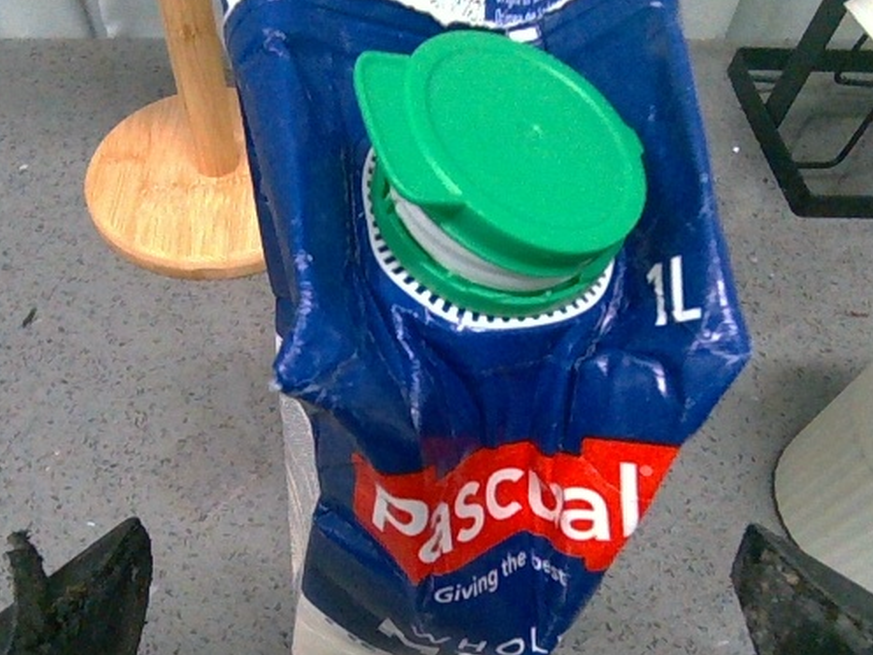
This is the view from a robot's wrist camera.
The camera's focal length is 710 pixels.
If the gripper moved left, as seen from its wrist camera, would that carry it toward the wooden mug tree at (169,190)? Yes
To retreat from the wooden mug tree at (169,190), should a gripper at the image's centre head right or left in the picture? Right
